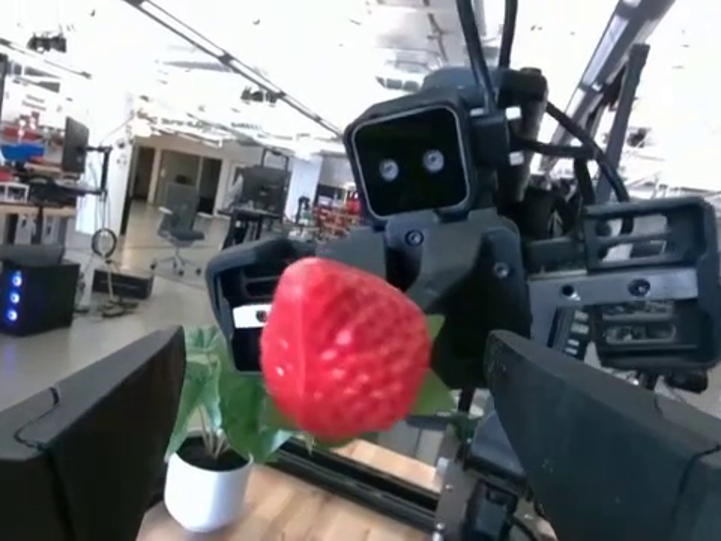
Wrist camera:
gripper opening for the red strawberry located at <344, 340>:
3 cm
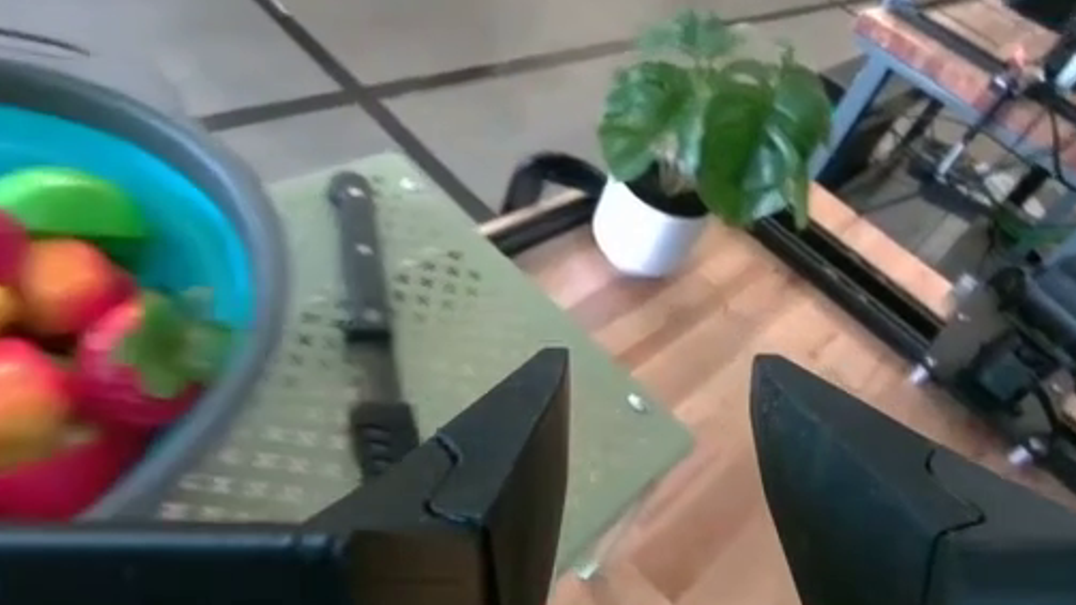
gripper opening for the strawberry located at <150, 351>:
3 cm
